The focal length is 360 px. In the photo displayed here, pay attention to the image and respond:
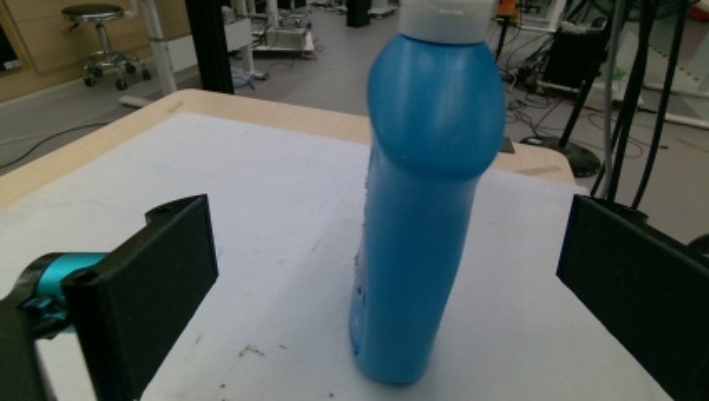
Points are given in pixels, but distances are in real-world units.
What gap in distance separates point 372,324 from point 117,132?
450 mm

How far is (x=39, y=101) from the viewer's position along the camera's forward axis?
6.847ft

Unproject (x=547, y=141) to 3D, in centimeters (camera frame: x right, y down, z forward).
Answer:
(103.2, -31.8, 193.2)

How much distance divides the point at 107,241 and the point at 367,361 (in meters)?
0.225

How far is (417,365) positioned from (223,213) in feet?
0.692

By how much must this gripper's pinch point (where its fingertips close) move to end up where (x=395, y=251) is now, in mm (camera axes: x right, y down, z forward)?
(7, 13, 34)

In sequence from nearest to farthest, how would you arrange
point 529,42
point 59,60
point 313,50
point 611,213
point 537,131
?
point 611,213, point 537,131, point 59,60, point 313,50, point 529,42

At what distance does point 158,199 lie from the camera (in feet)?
1.078

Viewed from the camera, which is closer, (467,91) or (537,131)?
(467,91)

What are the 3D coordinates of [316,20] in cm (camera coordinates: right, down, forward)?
(-43.0, -204.5, 411.3)

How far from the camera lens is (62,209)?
0.310 m

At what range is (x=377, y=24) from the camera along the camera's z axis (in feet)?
13.634

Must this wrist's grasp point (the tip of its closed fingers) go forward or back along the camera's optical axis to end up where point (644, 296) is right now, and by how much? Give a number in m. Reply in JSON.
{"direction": "back", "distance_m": 0.042}

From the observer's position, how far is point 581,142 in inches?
76.16

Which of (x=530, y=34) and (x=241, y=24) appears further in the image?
(x=530, y=34)

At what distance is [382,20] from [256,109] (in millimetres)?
4260

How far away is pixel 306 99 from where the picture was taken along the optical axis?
7.350 ft

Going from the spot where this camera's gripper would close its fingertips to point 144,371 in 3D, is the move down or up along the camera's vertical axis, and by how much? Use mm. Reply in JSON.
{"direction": "down", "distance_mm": 24}

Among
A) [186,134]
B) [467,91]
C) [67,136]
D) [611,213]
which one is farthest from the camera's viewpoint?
[67,136]

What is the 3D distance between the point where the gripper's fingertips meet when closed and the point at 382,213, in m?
0.029

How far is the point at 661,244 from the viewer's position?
69 millimetres

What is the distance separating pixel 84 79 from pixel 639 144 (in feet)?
10.909

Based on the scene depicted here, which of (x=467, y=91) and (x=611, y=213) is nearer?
(x=611, y=213)

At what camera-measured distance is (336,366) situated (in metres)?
0.210

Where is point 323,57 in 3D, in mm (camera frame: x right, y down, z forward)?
(-255, -1173, 2973)

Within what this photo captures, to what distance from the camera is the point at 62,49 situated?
2.233 metres
